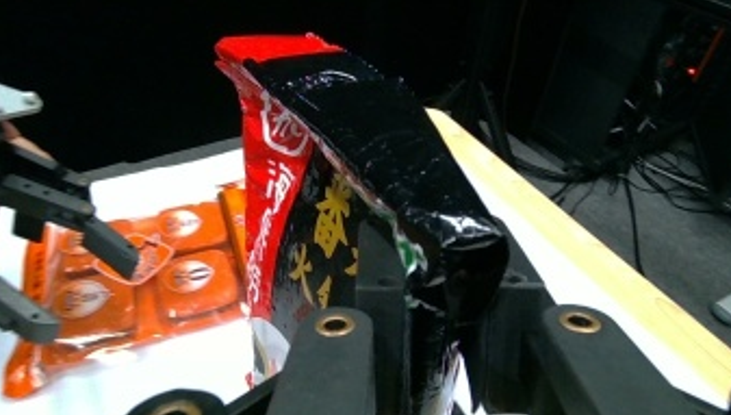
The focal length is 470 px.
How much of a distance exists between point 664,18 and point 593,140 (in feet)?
1.355

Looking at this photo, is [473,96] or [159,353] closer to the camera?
[159,353]

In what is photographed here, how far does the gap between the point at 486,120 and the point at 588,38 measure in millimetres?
394

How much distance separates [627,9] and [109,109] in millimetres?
1388

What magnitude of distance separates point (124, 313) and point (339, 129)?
35.2 cm

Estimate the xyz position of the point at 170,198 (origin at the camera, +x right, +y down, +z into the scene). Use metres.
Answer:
(-0.202, -0.009, 0.498)

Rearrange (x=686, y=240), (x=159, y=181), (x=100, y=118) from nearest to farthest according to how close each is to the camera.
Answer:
(x=159, y=181)
(x=100, y=118)
(x=686, y=240)

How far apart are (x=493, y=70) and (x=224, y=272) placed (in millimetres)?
1357

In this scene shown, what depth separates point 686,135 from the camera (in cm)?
188.2

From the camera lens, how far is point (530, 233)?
495 mm

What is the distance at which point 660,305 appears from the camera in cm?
44.9

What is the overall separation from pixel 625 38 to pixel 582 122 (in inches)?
11.92

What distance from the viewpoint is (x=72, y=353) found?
0.359 m

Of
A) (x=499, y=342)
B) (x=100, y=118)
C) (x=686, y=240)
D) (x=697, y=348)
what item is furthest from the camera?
(x=686, y=240)

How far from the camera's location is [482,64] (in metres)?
1.511

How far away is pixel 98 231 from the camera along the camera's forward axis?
0.952 feet

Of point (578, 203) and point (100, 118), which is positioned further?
point (578, 203)

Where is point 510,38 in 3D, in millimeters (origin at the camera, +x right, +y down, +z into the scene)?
(452, -525, 1448)

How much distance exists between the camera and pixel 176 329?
0.377 m

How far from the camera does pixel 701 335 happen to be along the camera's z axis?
0.426 m

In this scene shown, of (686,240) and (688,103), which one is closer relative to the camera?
(686,240)

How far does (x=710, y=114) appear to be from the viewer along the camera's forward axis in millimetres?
1665

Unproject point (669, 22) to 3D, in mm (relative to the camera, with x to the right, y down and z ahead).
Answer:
(940, -571, 1414)
